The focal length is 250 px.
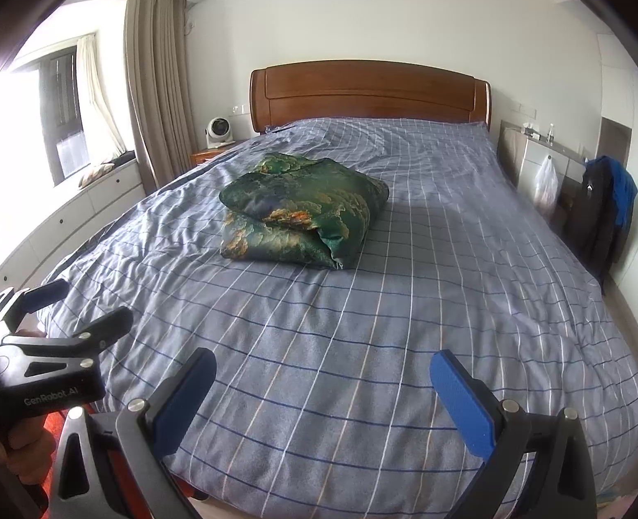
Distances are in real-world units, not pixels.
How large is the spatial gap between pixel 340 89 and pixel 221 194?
1.578 m

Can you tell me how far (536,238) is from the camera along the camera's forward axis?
489 mm

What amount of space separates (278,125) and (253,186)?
1.626 metres

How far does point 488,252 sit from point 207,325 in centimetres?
56.7

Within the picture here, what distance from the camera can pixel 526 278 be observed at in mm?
396

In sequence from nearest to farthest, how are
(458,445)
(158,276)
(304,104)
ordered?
(458,445)
(158,276)
(304,104)

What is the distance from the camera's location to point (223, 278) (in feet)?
1.403

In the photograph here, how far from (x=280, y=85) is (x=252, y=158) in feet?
3.283

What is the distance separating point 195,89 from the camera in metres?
1.781

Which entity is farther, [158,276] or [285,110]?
[285,110]

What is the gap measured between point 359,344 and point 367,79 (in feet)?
5.926

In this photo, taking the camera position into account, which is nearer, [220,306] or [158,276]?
[220,306]

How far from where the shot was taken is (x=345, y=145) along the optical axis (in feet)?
4.153

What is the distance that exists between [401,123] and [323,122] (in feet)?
1.674

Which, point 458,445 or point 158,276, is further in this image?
point 158,276

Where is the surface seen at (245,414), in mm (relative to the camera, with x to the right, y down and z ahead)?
(-84, 172, 237)

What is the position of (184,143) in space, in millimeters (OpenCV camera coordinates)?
(-1230, -1086, 1918)

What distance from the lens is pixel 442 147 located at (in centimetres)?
126.6

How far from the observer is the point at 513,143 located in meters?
1.254

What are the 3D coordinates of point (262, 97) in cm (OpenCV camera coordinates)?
(-43.8, -127.7, 166.5)

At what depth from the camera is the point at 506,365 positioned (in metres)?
0.256

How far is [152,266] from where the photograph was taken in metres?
0.463

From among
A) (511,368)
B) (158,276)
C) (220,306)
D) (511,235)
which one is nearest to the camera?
(511,368)
